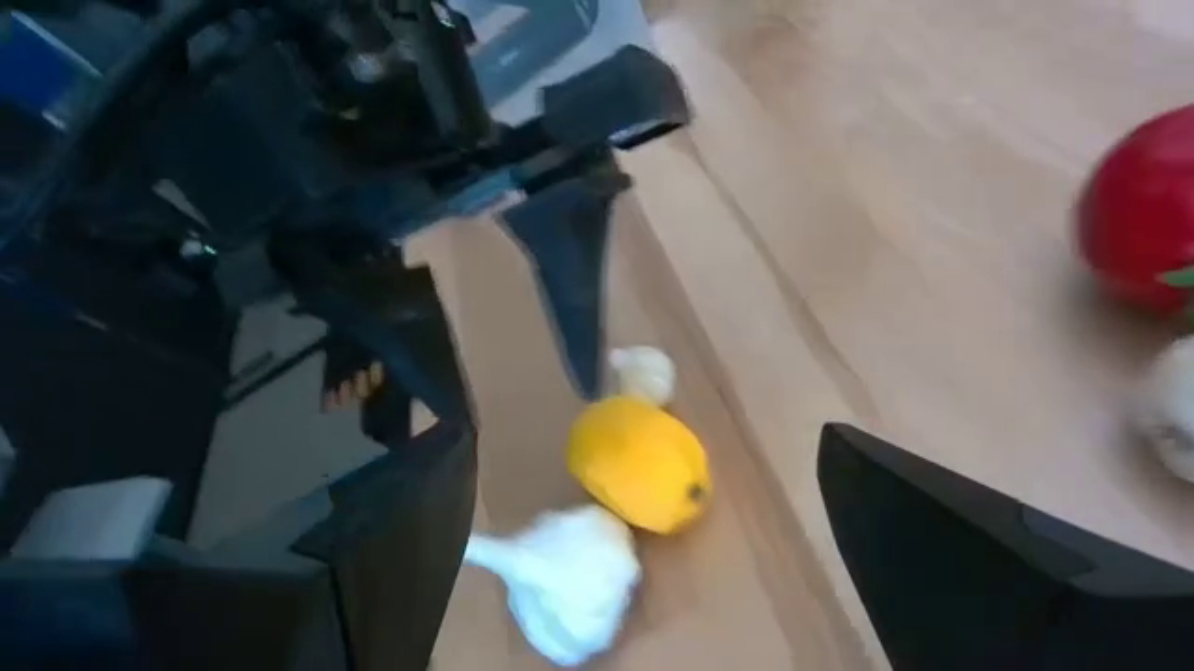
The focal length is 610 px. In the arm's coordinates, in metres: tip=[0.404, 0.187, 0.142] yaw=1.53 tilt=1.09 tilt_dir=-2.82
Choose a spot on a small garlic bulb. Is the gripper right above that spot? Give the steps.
Small garlic bulb: at (644, 369)
Going straight down, the gripper lands at: (868, 597)
Gap right in the picture ≈ -0.068 m
Gap up in the picture ≈ 0.102 m
Picture right, in the arm's axes = (cos(yaw), sin(yaw)) = (cos(1.53), sin(1.53)) = (0.041, 0.999)
Picture up, in the arm's axes = (-sin(yaw), cos(yaw)) = (-0.999, 0.041)
Move = gap right × picture right + gap up × picture up = -0.068 × (0.041, 0.999) + 0.102 × (-0.999, 0.041) = (-0.105, -0.064) m
Target = tip + move = (0.404, 0.187) + (-0.105, -0.064) = (0.299, 0.123) m
Distance to move = √((-0.105)² + (-0.064)²) = 0.123 m
Lined up (within 0.02 m)? 0.123 ≥ 0.02, so no
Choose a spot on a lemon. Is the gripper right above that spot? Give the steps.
Lemon: at (637, 453)
Going straight down, the gripper lands at: (868, 597)
Gap right in the picture ≈ -0.062 m
Gap up in the picture ≈ 0.052 m
Picture right, in the arm's axes = (cos(yaw), sin(yaw)) = (cos(1.53), sin(1.53)) = (0.041, 0.999)
Picture up, in the arm's axes = (-sin(yaw), cos(yaw)) = (-0.999, 0.041)
Move = gap right × picture right + gap up × picture up = -0.062 × (0.041, 0.999) + 0.052 × (-0.999, 0.041) = (-0.054, -0.060) m
Target = tip + move = (0.404, 0.187) + (-0.054, -0.060) = (0.350, 0.127) m
Distance to move = √((-0.054)² + (-0.060)²) = 0.081 m
Lined up (within 0.02 m)? 0.081 ≥ 0.02, so no
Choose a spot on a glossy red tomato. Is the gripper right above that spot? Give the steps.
Glossy red tomato: at (1138, 196)
Going straight down, the gripper lands at: (868, 597)
Gap right in the picture ≈ 0.112 m
Gap up in the picture ≈ 0.091 m
Picture right, in the arm's axes = (cos(yaw), sin(yaw)) = (cos(1.53), sin(1.53)) = (0.041, 0.999)
Picture up, in the arm's axes = (-sin(yaw), cos(yaw)) = (-0.999, 0.041)
Move = gap right × picture right + gap up × picture up = 0.112 × (0.041, 0.999) + 0.091 × (-0.999, 0.041) = (-0.086, 0.116) m
Target = tip + move = (0.404, 0.187) + (-0.086, 0.116) = (0.318, 0.303) m
Distance to move = √((-0.086)² + 0.116²) = 0.144 m
Lined up (within 0.02 m)? 0.144 ≥ 0.02, so no
